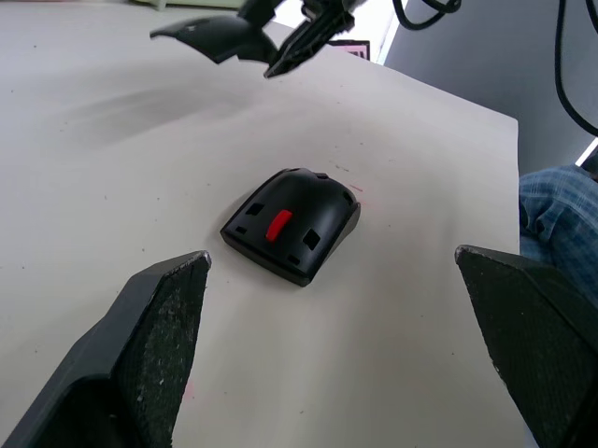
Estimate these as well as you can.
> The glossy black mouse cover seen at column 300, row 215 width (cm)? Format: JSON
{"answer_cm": 6}
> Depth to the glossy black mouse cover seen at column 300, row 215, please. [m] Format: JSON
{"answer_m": 0.20}
